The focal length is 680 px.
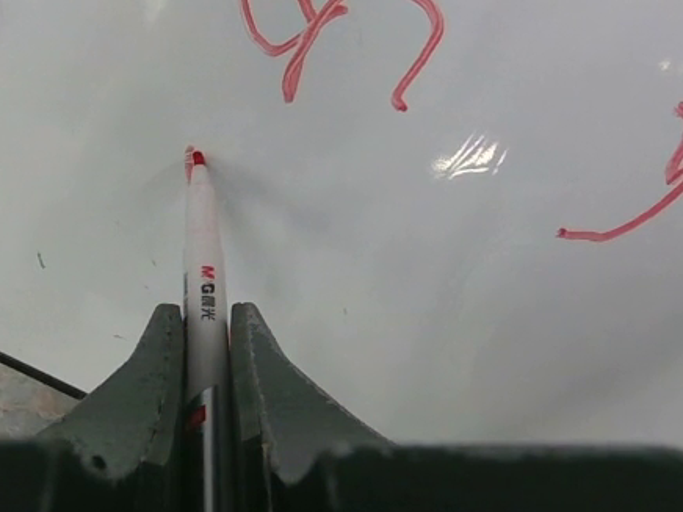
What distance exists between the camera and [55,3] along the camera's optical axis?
16.5 centimetres

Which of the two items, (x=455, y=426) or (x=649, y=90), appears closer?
(x=649, y=90)

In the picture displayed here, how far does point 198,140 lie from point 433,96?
63 millimetres

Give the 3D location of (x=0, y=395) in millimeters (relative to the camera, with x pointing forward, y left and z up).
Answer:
(269, 144, -60)

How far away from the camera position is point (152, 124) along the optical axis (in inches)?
7.13

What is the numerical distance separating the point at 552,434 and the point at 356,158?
10.8 cm

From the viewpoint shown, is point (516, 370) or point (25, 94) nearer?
point (25, 94)

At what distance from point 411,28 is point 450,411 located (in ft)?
0.398

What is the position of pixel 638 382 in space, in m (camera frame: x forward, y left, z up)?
(0.205, -0.080, -0.035)

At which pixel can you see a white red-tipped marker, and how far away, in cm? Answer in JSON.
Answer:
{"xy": [201, 254], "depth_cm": 15.7}

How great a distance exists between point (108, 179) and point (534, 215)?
118 millimetres

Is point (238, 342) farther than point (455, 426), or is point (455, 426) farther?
point (455, 426)

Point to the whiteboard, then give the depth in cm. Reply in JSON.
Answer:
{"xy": [530, 332], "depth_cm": 20.1}

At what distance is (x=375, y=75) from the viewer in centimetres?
16.6

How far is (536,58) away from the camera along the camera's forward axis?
0.159 m

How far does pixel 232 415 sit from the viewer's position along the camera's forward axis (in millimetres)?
112

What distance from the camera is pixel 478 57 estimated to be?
16.0 cm

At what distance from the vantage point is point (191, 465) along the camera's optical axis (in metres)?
0.100

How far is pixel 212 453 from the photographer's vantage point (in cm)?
10.2
